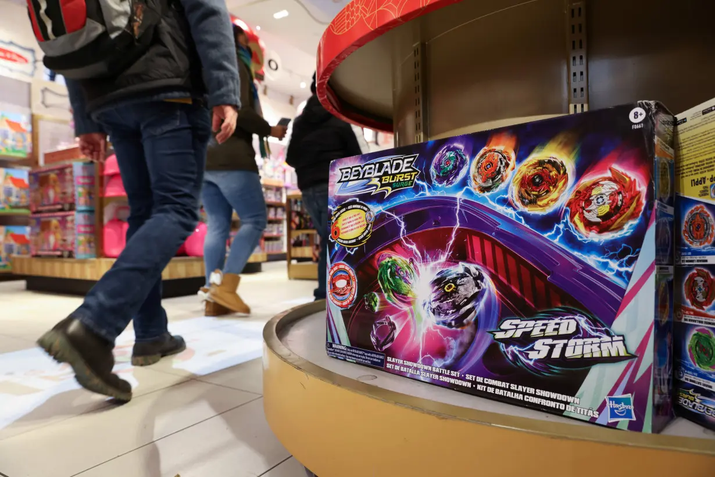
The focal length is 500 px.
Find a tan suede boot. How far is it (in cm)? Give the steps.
Position in the image: (226, 292)
Opposite edges: (213, 273), (246, 314)
Span in the image = sqrt((246 - 213)**2 + (314 - 273)**2) = 53 px
Physical span ~ 24.1 cm
Distance from the camera = focal length * physical span / span in the image = 500 * 24.1 / 53 = 227.4 cm
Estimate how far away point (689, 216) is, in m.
0.796
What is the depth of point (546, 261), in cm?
82.4
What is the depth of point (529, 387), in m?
0.834
